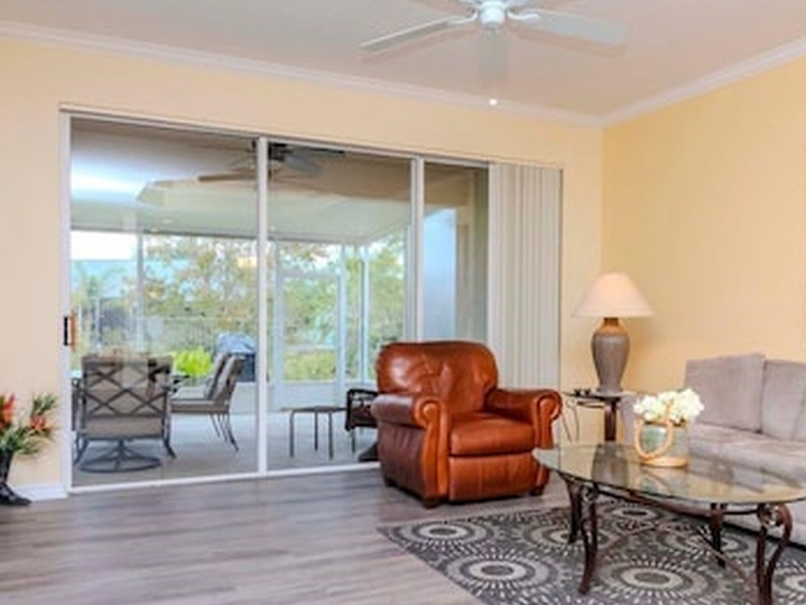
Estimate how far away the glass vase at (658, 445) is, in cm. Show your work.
Edges: (633, 445), (689, 445)
True size: about 24.5 cm
Size in the image = 689 - 633 = 56 px
Focal length: about 740 px
Distance = focal length * true size / size in the image = 740 * 24.5 / 56 = 323.8 cm
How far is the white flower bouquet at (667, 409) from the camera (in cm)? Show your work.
Edges: (633, 413), (703, 403)
True size: about 30.7 cm
Size in the image = sqrt((703 - 633)^2 + (413 - 403)^2) = 71 px
Distance = focal length * true size / size in the image = 740 * 30.7 / 71 = 320.0 cm
